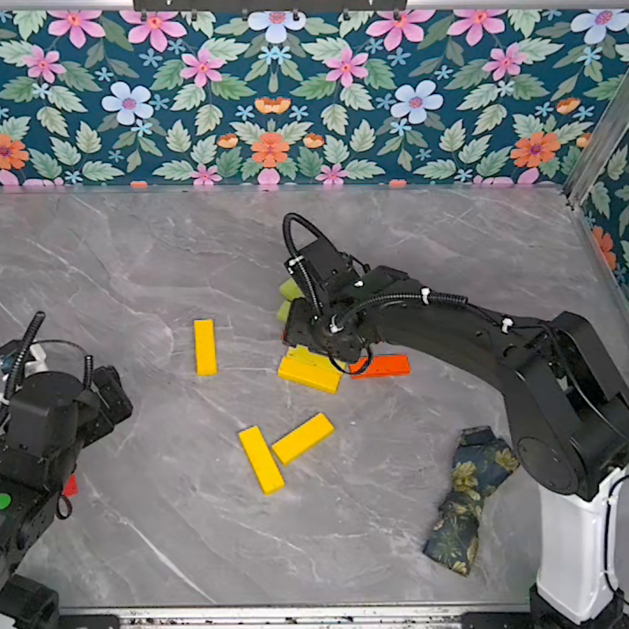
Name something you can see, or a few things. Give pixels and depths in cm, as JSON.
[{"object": "camouflage cloth pouch", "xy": [452, 539], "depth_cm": 80.5}]
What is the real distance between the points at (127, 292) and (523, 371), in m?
0.703
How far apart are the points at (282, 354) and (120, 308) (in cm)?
27.9
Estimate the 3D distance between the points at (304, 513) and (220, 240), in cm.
48.5
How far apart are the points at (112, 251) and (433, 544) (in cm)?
67.9
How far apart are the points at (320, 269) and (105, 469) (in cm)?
42.3
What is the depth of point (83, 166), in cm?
122.6
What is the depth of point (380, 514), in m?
0.853
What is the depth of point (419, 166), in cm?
123.5
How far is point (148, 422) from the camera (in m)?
0.939
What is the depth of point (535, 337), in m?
0.554
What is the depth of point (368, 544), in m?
0.830
